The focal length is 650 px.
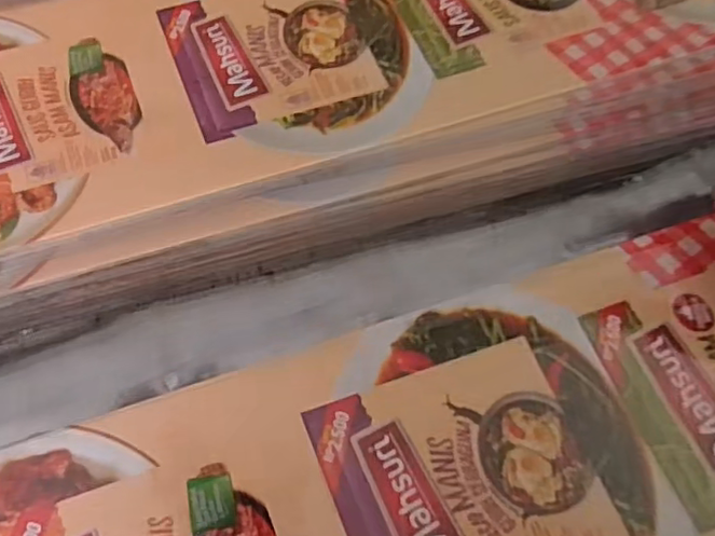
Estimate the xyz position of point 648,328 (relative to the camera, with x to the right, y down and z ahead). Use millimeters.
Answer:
(100, 21, 275)

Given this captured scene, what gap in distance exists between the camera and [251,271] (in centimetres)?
30.0

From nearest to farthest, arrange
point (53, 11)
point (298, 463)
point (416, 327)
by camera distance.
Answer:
1. point (298, 463)
2. point (416, 327)
3. point (53, 11)

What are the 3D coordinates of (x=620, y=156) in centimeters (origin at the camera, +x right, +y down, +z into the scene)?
(11.6, -5.3, 34.6)

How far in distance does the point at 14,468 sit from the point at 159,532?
2.09 inches

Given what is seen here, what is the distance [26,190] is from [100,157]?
0.034 metres

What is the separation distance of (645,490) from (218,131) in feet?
0.670

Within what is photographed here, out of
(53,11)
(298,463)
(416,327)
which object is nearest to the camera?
(298,463)

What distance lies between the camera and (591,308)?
27.0 centimetres

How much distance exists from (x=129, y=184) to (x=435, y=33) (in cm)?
16.0

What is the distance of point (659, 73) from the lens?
336 millimetres

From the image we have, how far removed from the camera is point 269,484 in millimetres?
219

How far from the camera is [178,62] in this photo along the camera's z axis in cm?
28.5

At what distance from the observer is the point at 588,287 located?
274 millimetres

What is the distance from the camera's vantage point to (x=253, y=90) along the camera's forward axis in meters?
0.288

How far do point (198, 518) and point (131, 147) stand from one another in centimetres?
15.2

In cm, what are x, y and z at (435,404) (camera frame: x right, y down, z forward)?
(2.3, 4.7, 24.3)

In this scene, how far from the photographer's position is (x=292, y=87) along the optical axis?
293mm

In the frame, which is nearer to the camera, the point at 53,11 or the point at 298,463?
the point at 298,463

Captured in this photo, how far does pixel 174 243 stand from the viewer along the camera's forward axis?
269mm

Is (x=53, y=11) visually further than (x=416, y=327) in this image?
Yes

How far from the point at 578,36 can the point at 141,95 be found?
0.203 m
